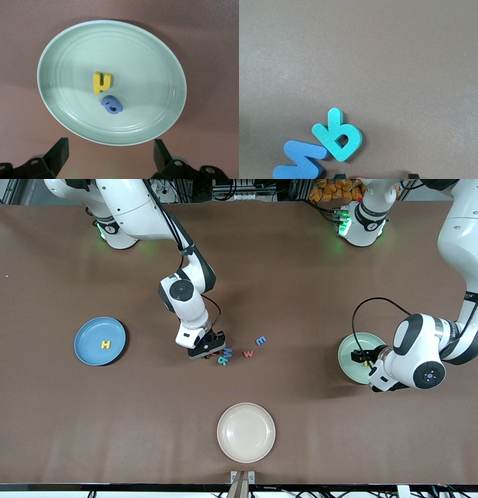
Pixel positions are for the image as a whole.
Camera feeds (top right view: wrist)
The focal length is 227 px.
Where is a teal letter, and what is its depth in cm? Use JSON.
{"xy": [338, 136], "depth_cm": 16.4}
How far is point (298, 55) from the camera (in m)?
0.182
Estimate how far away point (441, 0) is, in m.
0.184
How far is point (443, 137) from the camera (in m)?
0.168
